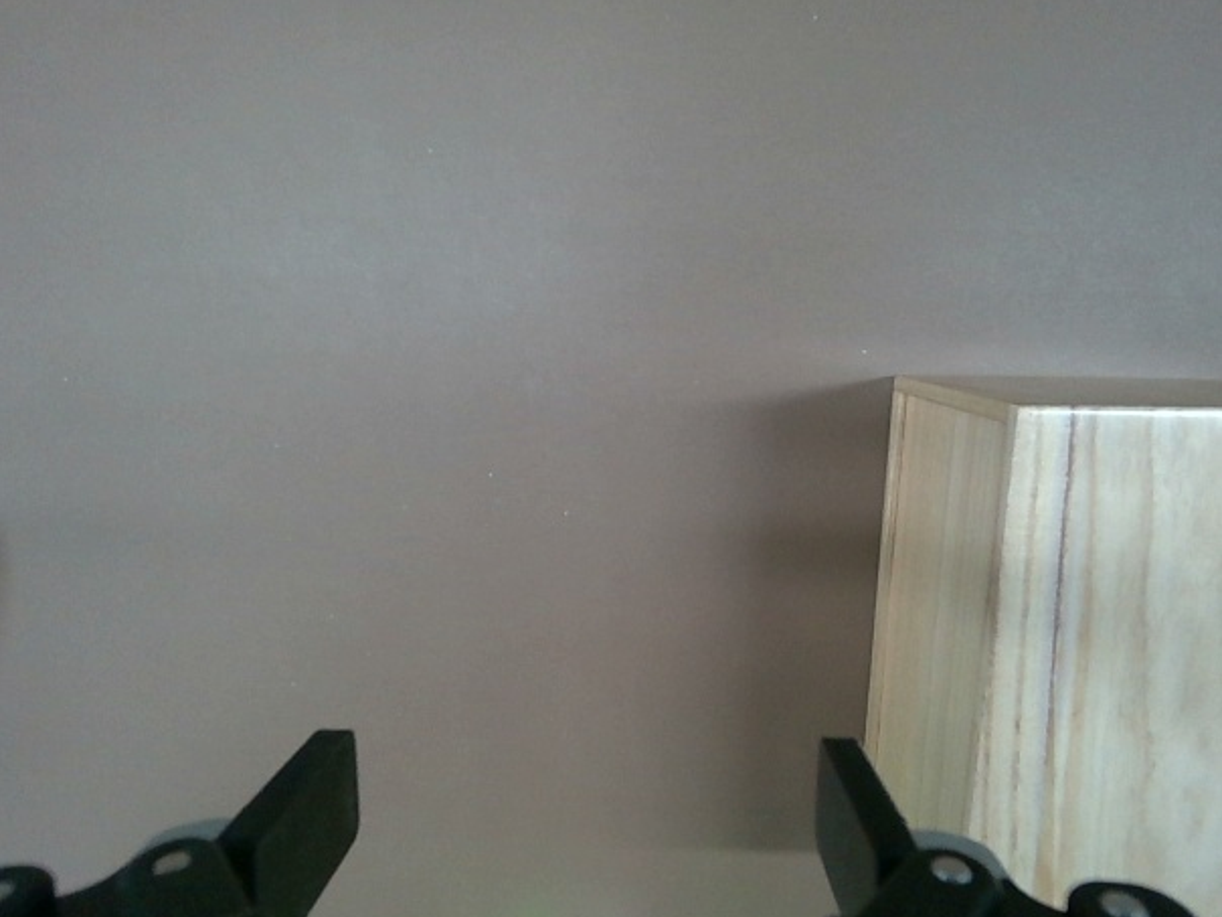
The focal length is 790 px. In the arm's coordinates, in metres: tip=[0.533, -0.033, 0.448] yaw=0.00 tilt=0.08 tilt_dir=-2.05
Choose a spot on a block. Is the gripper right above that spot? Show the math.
Block: at (1073, 679)
Where the gripper would land: (646, 472)
Gap right in the picture ≈ 0.228 m
Gap up in the picture ≈ -0.083 m
Picture right, in the arm's axes = (cos(yaw), sin(yaw)) = (cos(0.00), sin(0.00)) = (1.000, 0.000)
Picture up, in the arm's axes = (-sin(yaw), cos(yaw)) = (0.000, 1.000)
Move = gap right · picture right + gap up · picture up = 0.228 · (1.000, 0.000) + (-0.083) · (0.000, 1.000) = (0.228, -0.083) m
New position = tip + move = (0.533, -0.033) + (0.228, -0.083) = (0.761, -0.116) m
Length of the move = √(0.228² + (-0.083)²) = 0.243 m
Lined up (within 0.02 m)? 0.243 ≥ 0.02, so no
